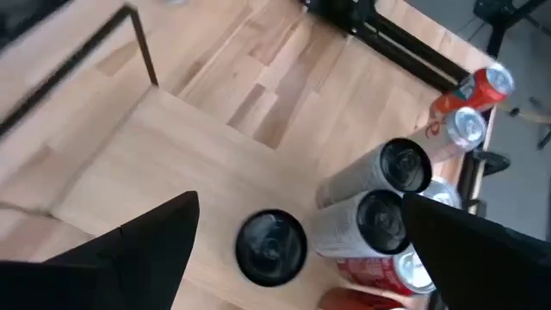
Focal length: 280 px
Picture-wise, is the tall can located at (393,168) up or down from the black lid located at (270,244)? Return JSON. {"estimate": "up"}
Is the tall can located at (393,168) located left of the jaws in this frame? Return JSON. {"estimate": false}
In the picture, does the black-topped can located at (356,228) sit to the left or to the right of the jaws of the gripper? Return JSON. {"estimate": "right"}
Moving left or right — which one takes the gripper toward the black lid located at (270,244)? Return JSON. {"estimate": "left"}
